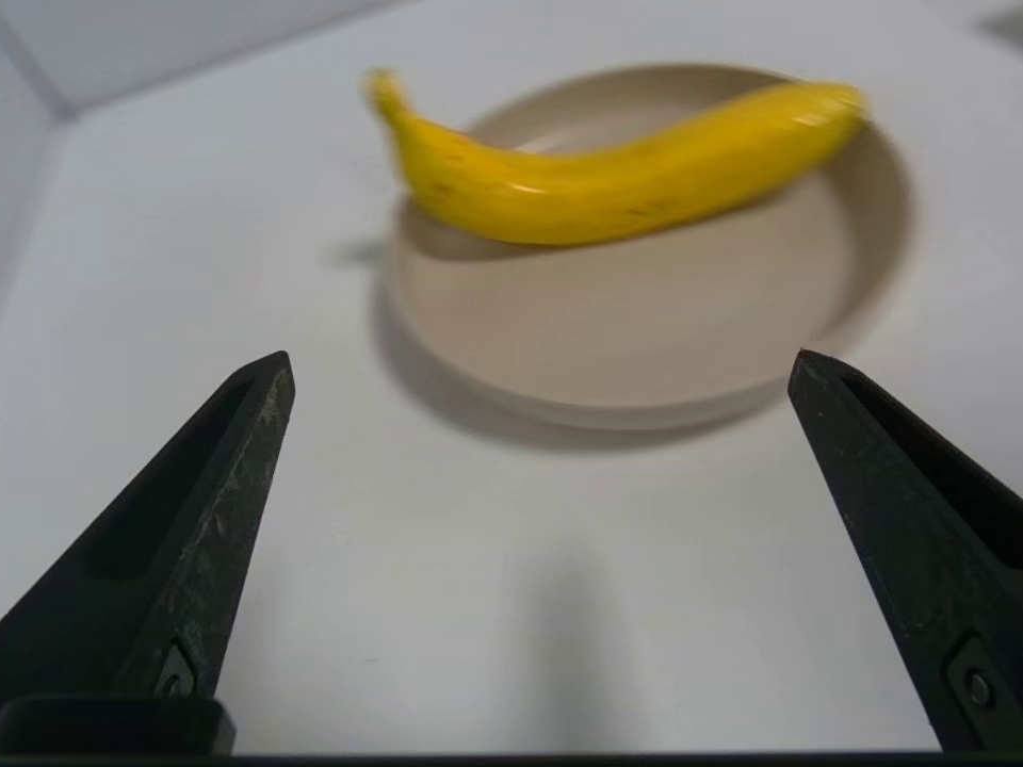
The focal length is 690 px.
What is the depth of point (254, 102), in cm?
48.2
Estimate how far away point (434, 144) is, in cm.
27.8
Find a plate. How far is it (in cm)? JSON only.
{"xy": [654, 329], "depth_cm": 27.7}
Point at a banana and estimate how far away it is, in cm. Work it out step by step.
Location: (613, 169)
Edge pixels: (395, 156), (814, 168)
Apparent span = sqrt((814 - 395)^2 + (168 - 156)^2) = 419 px
Physical span: about 17.3 cm
Depth = focal length * physical span / apparent span = 690 * 17.3 / 419 = 28.5 cm
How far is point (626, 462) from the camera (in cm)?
24.7
